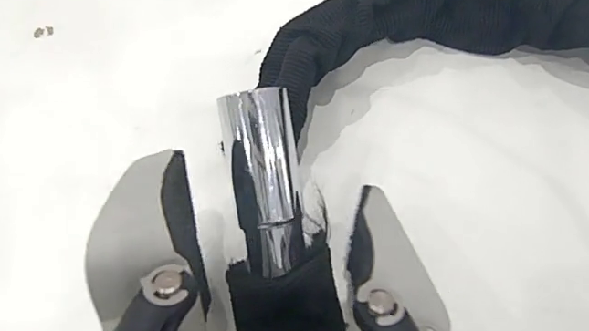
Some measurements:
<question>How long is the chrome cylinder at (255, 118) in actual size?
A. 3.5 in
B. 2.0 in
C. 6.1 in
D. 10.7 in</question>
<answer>B</answer>
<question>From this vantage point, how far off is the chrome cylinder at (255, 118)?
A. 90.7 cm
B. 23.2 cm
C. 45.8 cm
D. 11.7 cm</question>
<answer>D</answer>
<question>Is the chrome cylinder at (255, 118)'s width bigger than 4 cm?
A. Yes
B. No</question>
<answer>B</answer>
